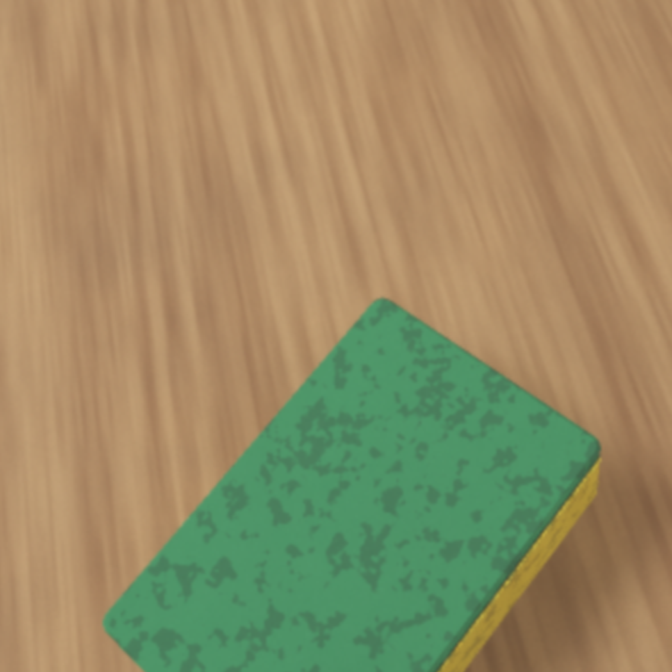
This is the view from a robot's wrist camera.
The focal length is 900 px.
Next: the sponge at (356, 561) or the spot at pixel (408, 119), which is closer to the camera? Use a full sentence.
In this photo, of the sponge at (356, 561) and the spot at pixel (408, 119), the one closer to the camera is the sponge at (356, 561).

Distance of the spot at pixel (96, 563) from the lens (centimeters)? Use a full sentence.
The range from the camera to the spot at pixel (96, 563) is 25.0 cm.

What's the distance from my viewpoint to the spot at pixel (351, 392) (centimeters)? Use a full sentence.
The spot at pixel (351, 392) appears at a camera distance of 21.2 cm.

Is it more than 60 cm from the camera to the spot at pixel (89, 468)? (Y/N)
N

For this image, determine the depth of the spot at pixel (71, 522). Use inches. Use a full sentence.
The camera is separated from the spot at pixel (71, 522) by 10.1 in.

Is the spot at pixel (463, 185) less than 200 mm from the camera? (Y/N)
N

